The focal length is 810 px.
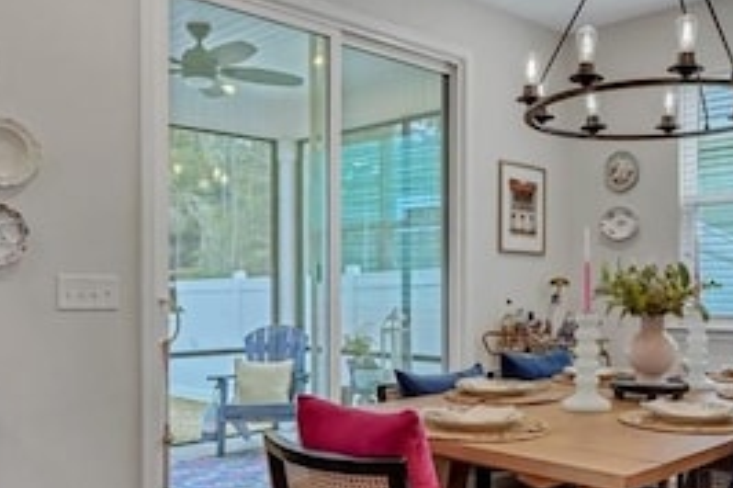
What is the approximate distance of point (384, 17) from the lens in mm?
4233

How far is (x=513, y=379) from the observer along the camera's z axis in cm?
321

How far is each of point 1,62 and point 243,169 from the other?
3.64 ft

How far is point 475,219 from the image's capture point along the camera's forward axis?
463 cm

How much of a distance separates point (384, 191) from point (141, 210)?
1460mm

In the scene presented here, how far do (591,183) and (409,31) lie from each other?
160 centimetres

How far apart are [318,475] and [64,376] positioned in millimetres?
1637

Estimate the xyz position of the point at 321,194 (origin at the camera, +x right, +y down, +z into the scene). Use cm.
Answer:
(-20, -23, 403)

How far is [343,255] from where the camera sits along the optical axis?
410 cm

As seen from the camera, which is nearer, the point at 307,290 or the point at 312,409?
the point at 312,409

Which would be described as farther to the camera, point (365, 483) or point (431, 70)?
point (431, 70)

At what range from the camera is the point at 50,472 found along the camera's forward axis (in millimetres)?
3042

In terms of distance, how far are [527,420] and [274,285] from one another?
1862 mm

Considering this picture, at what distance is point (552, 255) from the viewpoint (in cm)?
510

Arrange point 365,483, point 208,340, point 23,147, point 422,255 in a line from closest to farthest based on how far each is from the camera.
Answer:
point 365,483, point 23,147, point 208,340, point 422,255

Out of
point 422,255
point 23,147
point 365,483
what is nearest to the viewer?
point 365,483

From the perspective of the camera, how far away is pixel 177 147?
3.57 m

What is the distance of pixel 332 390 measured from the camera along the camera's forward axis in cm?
398

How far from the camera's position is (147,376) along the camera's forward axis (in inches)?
129

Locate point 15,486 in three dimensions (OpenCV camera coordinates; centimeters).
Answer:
(-121, 86, 296)

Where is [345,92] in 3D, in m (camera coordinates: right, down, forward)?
(-0.08, -0.75, 4.18)

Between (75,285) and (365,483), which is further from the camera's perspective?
(75,285)

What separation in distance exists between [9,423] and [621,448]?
213 centimetres
